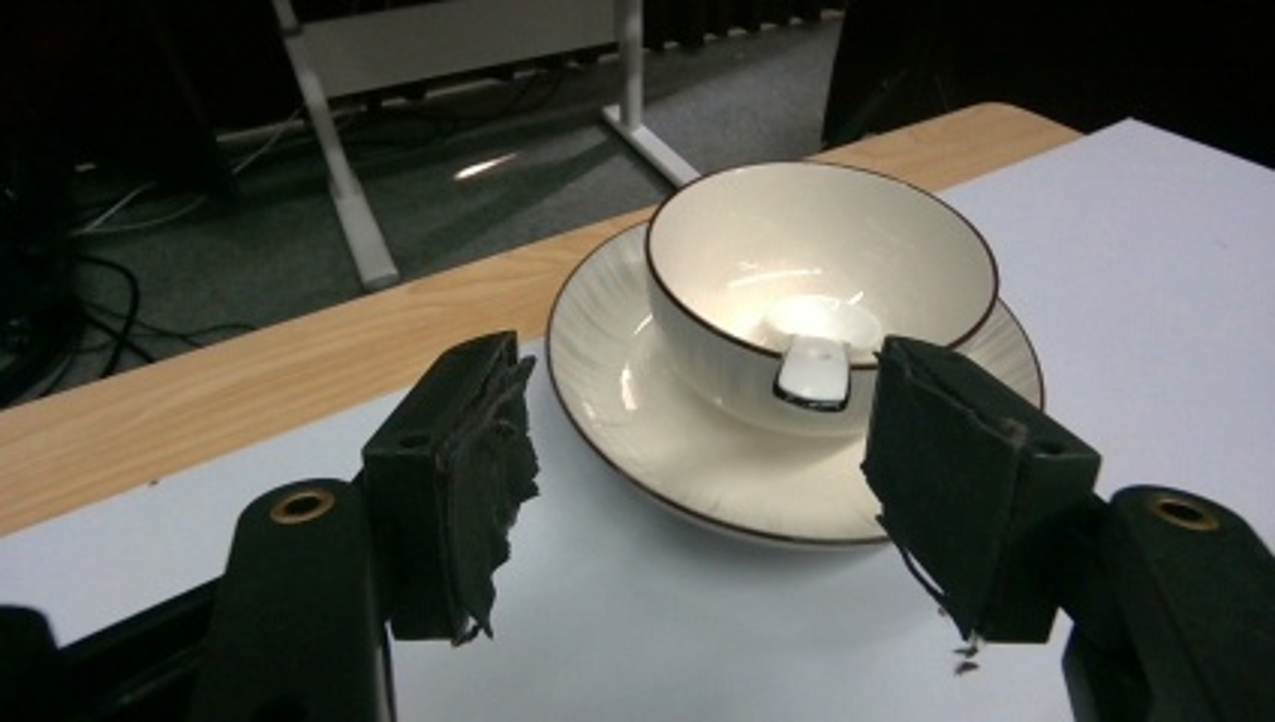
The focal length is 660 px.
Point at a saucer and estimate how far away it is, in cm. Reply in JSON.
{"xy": [768, 485], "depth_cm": 22.3}
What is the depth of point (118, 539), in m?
0.218
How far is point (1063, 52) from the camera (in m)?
1.050
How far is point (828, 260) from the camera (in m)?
0.261
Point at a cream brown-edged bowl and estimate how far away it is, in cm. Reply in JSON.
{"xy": [813, 260], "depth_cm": 26.3}
